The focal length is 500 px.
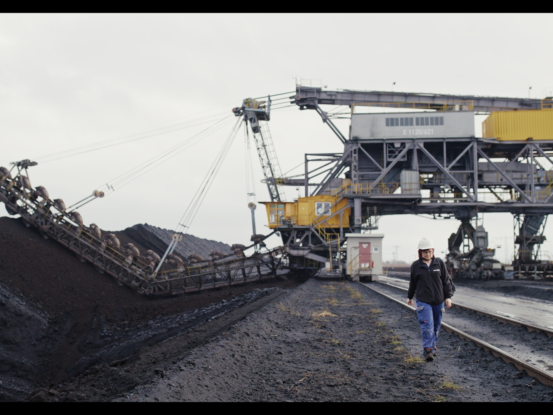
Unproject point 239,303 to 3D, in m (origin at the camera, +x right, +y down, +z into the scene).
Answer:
(-1.27, 3.25, 16.78)

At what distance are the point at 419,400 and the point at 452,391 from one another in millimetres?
580

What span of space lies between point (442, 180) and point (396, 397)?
1107 inches

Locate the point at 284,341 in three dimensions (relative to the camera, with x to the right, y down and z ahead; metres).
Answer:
(0.13, 2.28, 8.48)

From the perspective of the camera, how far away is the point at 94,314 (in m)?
15.8

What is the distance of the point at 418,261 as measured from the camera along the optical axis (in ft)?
22.5

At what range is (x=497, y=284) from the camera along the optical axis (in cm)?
2696

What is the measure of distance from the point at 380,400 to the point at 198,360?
2399 mm

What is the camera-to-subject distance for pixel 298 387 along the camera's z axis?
5425 mm

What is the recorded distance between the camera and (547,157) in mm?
30739

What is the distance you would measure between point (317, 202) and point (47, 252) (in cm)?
1573

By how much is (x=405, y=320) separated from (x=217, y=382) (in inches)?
252

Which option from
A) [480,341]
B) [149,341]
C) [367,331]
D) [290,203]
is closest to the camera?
[480,341]

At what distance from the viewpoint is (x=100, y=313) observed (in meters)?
15.9

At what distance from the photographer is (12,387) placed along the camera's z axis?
10.6 m

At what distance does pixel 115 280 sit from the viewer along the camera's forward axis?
831 inches

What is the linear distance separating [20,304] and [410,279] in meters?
12.5

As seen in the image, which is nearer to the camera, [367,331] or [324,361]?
[324,361]

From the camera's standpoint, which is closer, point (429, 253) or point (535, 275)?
point (429, 253)

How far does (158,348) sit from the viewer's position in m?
8.16

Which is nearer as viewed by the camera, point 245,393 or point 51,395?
point 245,393

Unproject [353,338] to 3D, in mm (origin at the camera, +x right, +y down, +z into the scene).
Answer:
(1296, 2235, 8599)

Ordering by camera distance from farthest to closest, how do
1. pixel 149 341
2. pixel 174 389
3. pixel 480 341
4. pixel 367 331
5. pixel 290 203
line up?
pixel 290 203
pixel 149 341
pixel 367 331
pixel 480 341
pixel 174 389
